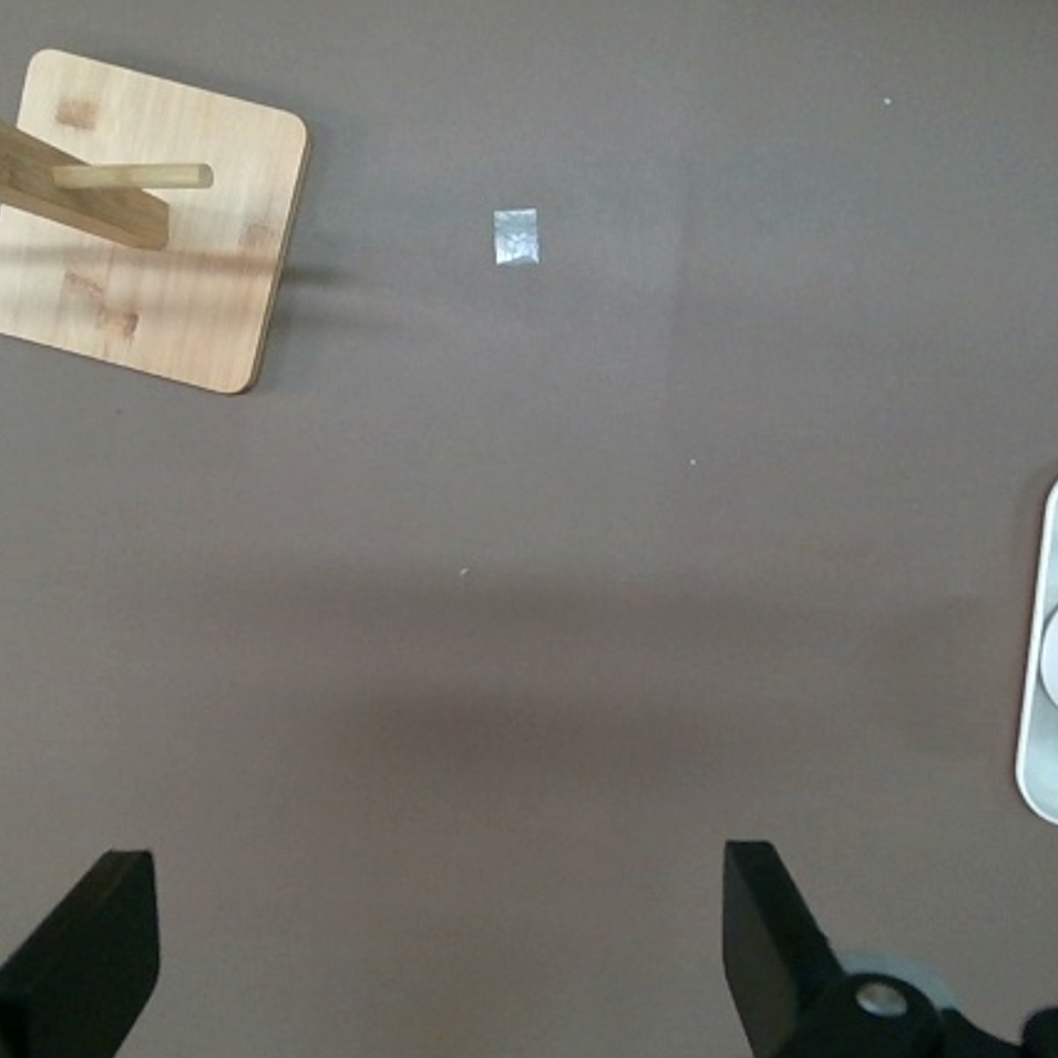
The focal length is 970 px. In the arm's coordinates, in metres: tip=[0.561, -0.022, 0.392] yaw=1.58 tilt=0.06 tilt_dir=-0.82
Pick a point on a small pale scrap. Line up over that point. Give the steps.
Small pale scrap: pixel (512, 222)
Where the gripper would land: (522, 521)
Gap right in the picture ≈ -0.002 m
Gap up in the picture ≈ 0.170 m
Picture right, in the arm's axes = (cos(yaw), sin(yaw)) = (cos(1.58), sin(1.58)) = (-0.009, 1.000)
Picture up, in the arm's axes = (-sin(yaw), cos(yaw)) = (-1.000, -0.009)
Move = gap right * picture right + gap up * picture up = -0.002 * (-0.009, 1.000) + 0.170 * (-1.000, -0.009) = (-0.170, -0.004) m
Goal = tip + move = (0.561, -0.022) + (-0.170, -0.004) = (0.391, -0.026) m
Length of the move = sqrt((-0.170)^2 + (-0.004)^2) = 0.170 m
Lined up to begin with (within 0.02 m)? 0.170 >= 0.02, so no
